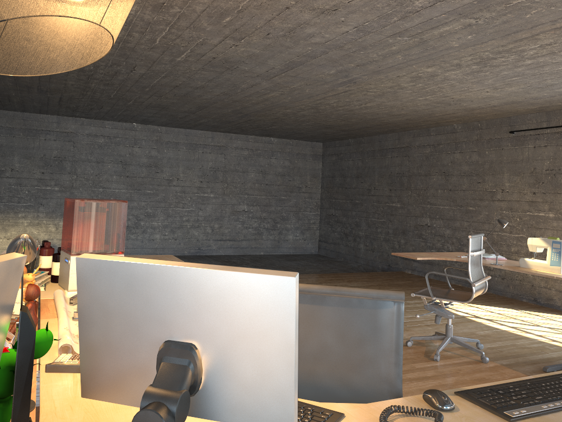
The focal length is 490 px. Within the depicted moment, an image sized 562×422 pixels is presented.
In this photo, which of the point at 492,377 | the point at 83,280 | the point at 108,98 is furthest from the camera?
the point at 108,98

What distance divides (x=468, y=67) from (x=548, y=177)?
275 centimetres

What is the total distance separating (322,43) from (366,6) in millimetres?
869

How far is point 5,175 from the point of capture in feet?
28.7

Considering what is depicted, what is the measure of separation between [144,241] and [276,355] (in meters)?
9.33

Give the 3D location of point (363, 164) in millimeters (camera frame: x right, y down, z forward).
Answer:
(1689, -952, 10065)

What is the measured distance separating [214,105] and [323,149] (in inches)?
189

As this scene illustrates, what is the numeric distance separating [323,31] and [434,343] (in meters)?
2.91

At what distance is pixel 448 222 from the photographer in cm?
798

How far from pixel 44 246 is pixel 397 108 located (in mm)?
5033

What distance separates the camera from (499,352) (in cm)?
442

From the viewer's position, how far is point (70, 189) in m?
9.23

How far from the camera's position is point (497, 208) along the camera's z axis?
7.11m

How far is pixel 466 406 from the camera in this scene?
136 centimetres

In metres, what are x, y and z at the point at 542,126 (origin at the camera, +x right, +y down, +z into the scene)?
(3.45, -1.11, 6.47)

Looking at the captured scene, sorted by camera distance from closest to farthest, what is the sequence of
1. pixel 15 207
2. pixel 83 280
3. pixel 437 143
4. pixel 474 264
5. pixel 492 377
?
pixel 83 280, pixel 492 377, pixel 474 264, pixel 437 143, pixel 15 207

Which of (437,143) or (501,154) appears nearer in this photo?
(501,154)

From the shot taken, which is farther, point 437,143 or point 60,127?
point 60,127

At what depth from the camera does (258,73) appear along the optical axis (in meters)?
5.06

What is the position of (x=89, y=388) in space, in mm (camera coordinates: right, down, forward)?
(-407, 374, 1092)

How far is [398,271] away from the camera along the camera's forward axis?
351 inches

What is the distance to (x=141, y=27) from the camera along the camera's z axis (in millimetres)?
3746

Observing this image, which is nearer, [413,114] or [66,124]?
[413,114]
